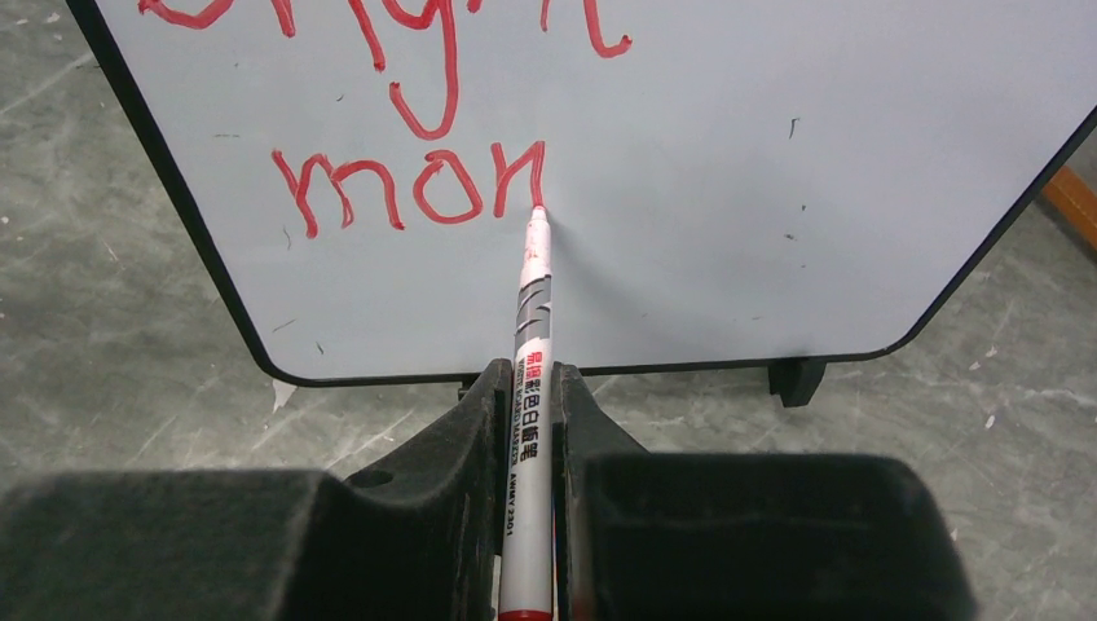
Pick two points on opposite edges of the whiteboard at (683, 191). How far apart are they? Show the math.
True size ~ 29.4 cm
Opposite edges: (170, 191), (1025, 191)
Size in the image = 1025 - 170 = 855 px
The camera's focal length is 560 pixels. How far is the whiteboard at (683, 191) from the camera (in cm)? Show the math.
Distance = focal length * true size / size in the image = 560 * 29.4 / 855 = 19.3 cm
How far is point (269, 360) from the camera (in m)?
0.231
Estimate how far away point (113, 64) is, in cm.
14.3
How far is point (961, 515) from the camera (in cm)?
30.0
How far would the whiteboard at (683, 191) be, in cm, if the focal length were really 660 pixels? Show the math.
Distance = focal length * true size / size in the image = 660 * 29.4 / 855 = 22.7 cm
